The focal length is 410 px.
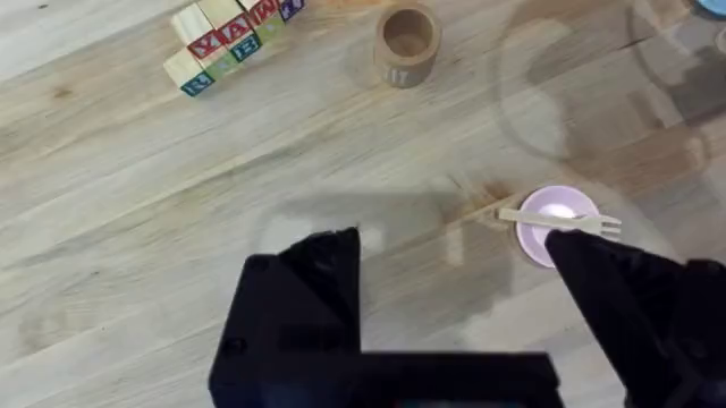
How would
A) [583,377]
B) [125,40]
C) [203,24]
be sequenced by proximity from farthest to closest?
[125,40]
[583,377]
[203,24]

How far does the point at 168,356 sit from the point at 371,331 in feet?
0.666

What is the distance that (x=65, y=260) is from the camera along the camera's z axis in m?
0.420

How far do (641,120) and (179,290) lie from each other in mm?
489

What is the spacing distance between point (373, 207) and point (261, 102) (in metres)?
0.158

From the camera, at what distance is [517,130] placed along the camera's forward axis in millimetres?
412

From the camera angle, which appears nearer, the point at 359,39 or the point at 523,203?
the point at 523,203

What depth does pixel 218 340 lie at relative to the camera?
40.9cm

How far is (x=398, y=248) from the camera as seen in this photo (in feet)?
1.341

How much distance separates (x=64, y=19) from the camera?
1.434ft

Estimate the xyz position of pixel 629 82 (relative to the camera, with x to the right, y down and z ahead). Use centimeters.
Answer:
(26.8, -12.6, 41.1)

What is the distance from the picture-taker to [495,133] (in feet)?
1.355

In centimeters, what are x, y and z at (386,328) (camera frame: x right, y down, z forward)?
(2.6, 11.7, 40.4)

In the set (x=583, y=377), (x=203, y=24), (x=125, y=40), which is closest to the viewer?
(x=203, y=24)

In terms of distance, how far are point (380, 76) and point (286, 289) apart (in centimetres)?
32.7

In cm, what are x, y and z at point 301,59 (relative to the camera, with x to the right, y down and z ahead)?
(-6.0, -15.3, 42.5)

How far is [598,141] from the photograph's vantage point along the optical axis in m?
0.409

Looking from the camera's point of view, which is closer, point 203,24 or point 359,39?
point 203,24

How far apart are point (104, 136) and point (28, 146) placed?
0.081m

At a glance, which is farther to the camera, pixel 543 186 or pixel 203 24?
pixel 543 186

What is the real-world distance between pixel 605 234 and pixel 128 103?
19.59 inches

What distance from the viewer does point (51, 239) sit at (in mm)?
422

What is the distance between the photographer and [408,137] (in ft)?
1.365
